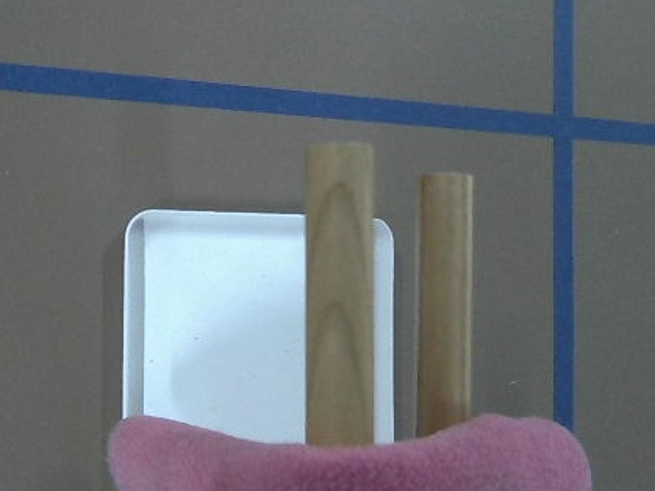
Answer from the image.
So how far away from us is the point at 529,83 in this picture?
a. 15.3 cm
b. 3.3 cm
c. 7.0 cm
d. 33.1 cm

d. 33.1 cm

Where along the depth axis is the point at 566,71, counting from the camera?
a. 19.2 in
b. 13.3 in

b. 13.3 in

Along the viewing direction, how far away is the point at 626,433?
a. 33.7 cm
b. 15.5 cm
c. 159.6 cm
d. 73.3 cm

a. 33.7 cm

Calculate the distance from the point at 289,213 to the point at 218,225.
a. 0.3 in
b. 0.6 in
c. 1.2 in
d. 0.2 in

c. 1.2 in

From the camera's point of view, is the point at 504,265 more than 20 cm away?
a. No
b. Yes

b. Yes

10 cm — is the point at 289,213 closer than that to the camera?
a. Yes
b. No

b. No

